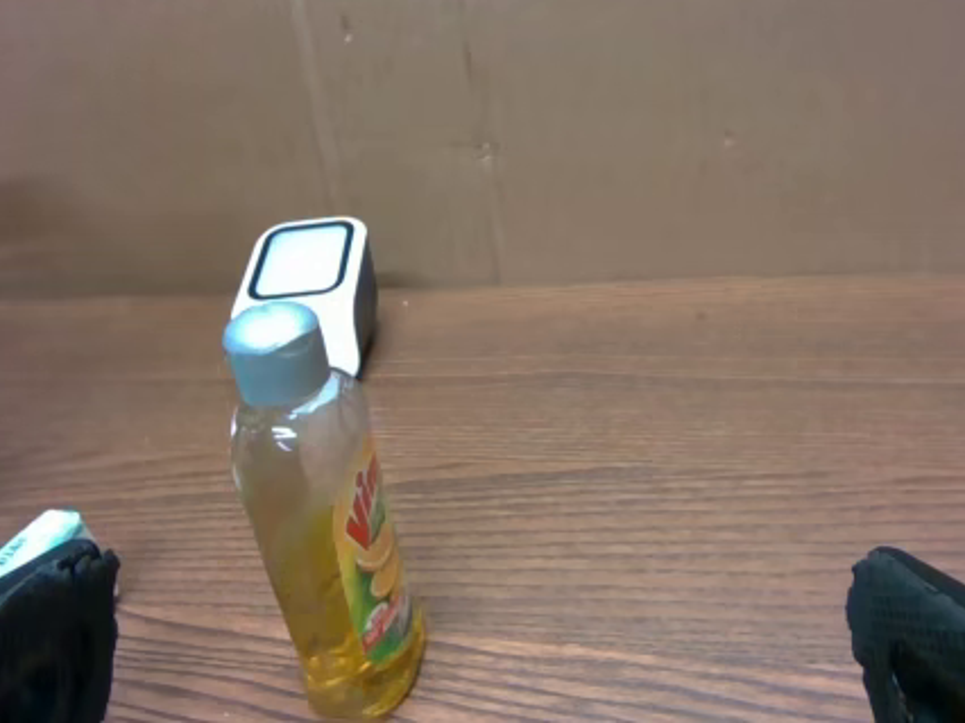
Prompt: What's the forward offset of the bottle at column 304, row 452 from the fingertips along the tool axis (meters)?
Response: 0.13

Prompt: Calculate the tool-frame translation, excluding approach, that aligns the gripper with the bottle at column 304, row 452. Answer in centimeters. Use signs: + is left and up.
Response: +7, -7

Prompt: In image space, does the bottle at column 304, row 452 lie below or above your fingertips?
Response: above

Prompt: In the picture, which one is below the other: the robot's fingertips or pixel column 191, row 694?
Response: pixel column 191, row 694

